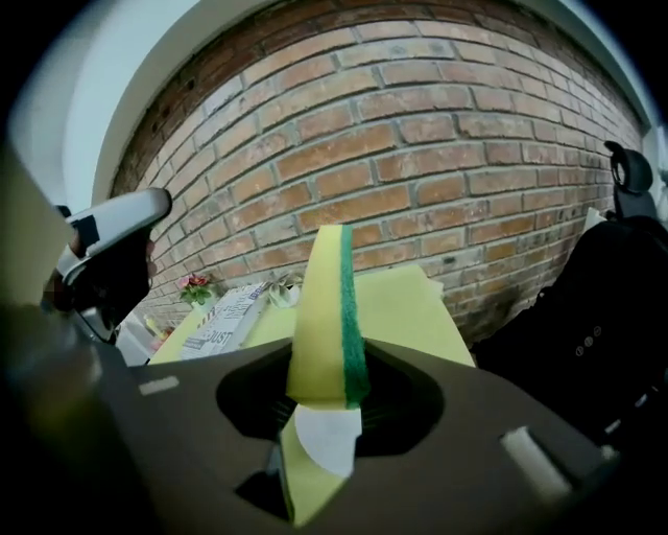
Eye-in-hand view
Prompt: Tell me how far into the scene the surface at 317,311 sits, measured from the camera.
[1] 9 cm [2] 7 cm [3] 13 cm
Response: [1] 9 cm

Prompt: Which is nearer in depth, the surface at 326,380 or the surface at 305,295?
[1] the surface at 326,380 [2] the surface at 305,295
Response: [1] the surface at 326,380

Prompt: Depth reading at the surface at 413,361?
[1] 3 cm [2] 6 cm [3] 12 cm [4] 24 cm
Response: [2] 6 cm

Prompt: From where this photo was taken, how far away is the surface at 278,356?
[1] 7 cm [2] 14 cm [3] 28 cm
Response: [1] 7 cm

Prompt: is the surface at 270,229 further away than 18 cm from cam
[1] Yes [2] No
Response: [1] Yes

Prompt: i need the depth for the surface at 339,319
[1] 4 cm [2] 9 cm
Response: [2] 9 cm

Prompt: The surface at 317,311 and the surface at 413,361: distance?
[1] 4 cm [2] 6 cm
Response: [2] 6 cm

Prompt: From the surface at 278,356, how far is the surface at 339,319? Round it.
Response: 4 cm.

